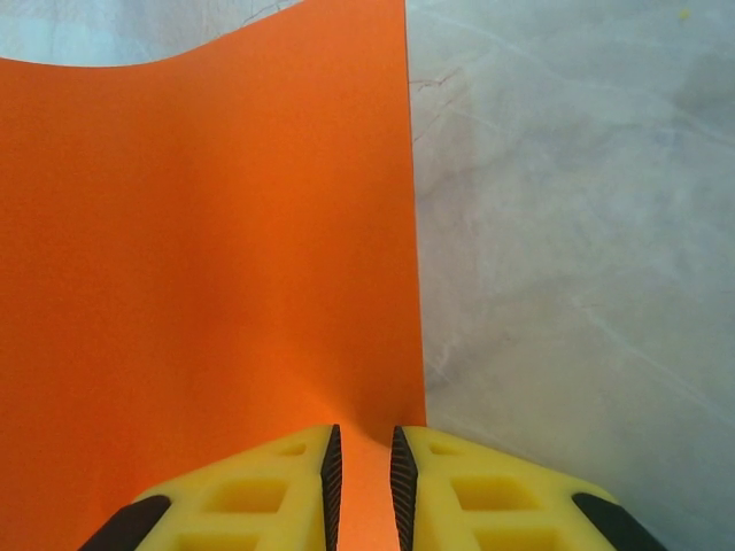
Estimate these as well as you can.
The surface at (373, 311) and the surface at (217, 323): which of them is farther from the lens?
the surface at (217, 323)

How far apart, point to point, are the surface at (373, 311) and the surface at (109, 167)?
0.094 metres

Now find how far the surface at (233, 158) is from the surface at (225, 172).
0.004 metres

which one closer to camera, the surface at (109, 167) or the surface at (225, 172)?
the surface at (225, 172)

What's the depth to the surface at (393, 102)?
0.075 metres

